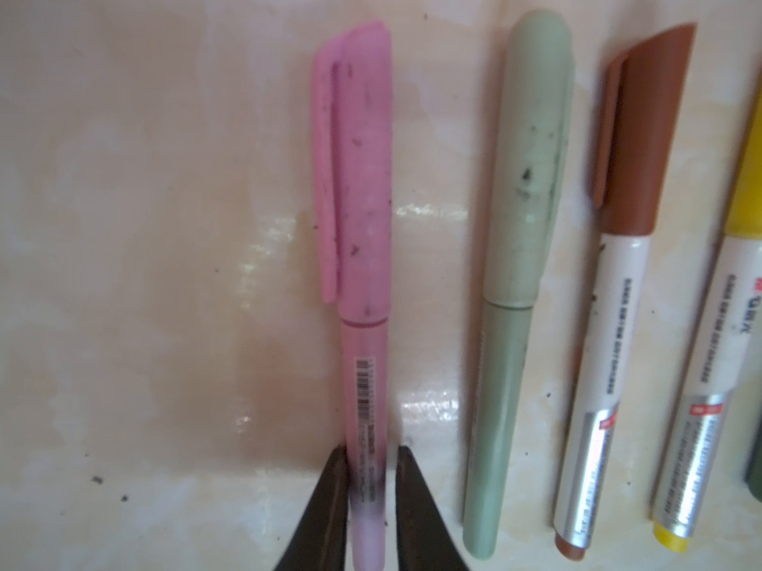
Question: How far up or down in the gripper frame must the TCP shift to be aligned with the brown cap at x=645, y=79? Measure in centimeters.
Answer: up: 9.2 cm

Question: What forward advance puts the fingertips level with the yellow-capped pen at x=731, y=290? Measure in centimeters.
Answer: ~1.5 cm

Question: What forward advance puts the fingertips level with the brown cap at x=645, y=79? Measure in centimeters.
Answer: ~2.0 cm

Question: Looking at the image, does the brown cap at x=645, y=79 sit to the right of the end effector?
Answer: yep

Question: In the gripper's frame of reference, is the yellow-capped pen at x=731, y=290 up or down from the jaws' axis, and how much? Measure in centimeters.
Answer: up: 4.5 cm

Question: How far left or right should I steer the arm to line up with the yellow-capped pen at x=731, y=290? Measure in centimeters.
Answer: right: 10.1 cm

